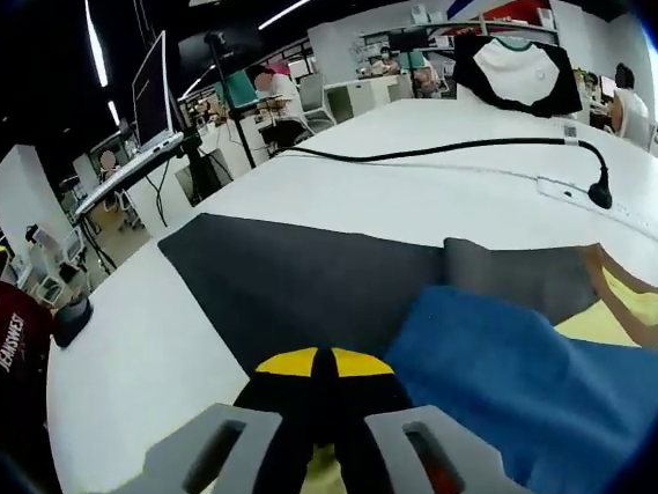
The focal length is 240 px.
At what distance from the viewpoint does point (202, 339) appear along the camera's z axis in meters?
0.150

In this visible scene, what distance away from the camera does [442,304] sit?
0.383ft

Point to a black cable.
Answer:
(466, 144)

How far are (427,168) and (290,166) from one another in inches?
8.50

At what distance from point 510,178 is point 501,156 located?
7.0cm

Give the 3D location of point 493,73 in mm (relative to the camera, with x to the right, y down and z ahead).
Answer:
(542, -558, 503)

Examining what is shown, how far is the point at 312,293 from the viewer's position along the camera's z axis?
160 millimetres

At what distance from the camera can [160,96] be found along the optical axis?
333 mm

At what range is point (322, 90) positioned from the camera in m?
1.921

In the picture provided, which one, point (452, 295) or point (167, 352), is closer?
point (452, 295)

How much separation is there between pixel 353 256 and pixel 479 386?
0.124m

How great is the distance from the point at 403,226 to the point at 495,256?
80 millimetres

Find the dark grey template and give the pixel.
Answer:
[304,280]

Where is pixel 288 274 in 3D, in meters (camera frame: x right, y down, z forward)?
(-0.030, 0.021, 0.180)

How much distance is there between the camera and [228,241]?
0.241m

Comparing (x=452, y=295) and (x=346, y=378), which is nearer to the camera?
(x=346, y=378)

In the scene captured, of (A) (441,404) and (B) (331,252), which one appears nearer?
(A) (441,404)

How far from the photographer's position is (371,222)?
0.207m

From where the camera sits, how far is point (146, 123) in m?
0.434
